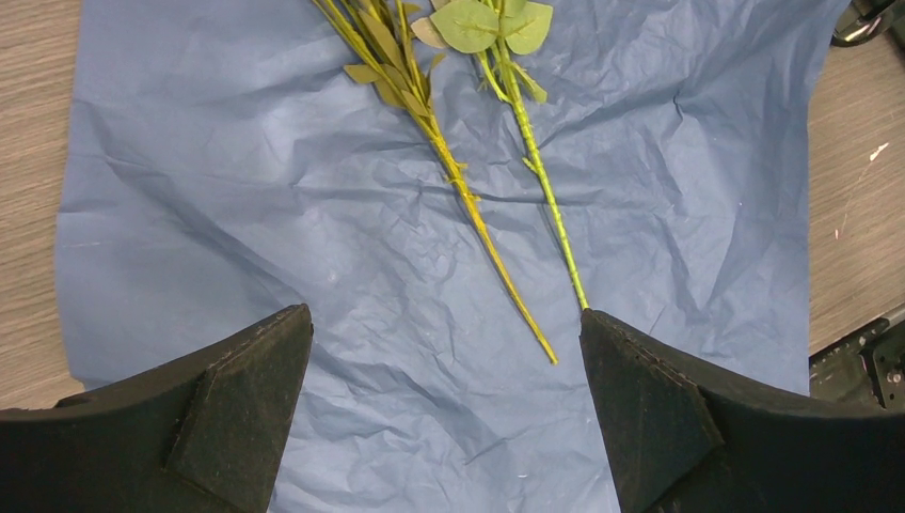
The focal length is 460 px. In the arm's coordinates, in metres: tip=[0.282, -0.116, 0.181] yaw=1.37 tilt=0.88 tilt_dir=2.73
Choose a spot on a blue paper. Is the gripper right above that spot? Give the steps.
Blue paper: pixel (258, 198)
Where the gripper would land: (384, 281)
Offset right in the picture ≈ -0.077 m
Offset up in the picture ≈ 0.053 m
Picture right, in the arm's axes = (cos(yaw), sin(yaw)) = (cos(1.37), sin(1.37)) = (0.199, 0.980)
Picture up, in the arm's axes = (-sin(yaw), cos(yaw)) = (-0.980, 0.199)
Move = offset right × picture right + offset up × picture up = -0.077 × (0.199, 0.980) + 0.053 × (-0.980, 0.199) = (-0.067, -0.065) m
New position = tip + move = (0.282, -0.116) + (-0.067, -0.065) = (0.215, -0.181) m
Distance to move = √((-0.067)² + (-0.065)²) = 0.093 m
Lined up (within 0.02 m)? 0.093 ≥ 0.02, so no
